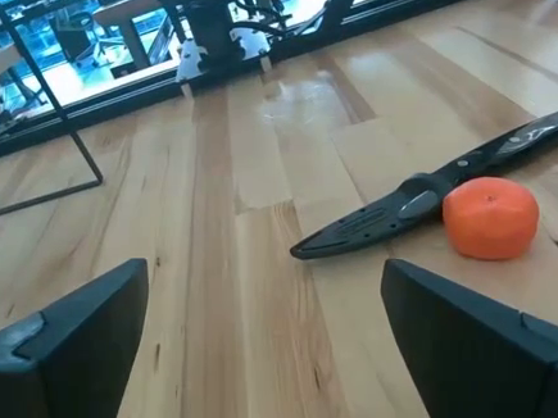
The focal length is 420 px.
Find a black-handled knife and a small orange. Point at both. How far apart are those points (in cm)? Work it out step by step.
Black-handled knife: pixel (438, 201), depth: about 23.2 cm
Small orange: pixel (489, 218), depth: about 19.4 cm
Gap in the image plane: about 1.0 cm
Depth gap = 23.2 - 19.4 = 3.8 cm
Total distance = sqrt(gap in the image plane^2 + depth gap^2) = sqrt(1.0^2 + 3.8^2) = 3.9 cm
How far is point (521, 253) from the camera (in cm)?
20.2
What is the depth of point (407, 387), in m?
0.173
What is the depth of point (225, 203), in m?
0.323
